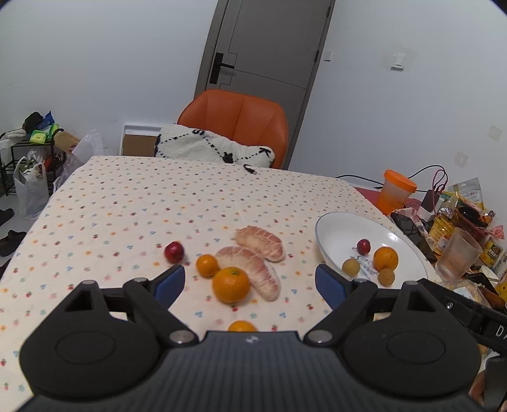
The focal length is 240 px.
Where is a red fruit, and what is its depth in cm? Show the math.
Position in the image: (175, 252)
Endpoints: (167, 245), (182, 260)
Apparent span = sqrt((182 - 167)^2 + (260 - 245)^2) = 21 px
True span: about 2.4 cm
Distance = focal length * true span / apparent span = 240 * 2.4 / 21 = 27.4 cm
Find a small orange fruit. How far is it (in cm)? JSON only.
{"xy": [386, 256], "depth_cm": 31.1}
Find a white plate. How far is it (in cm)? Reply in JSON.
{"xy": [338, 230], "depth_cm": 38.3}
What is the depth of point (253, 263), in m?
0.271
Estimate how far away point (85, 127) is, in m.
1.357
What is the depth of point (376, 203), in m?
0.603
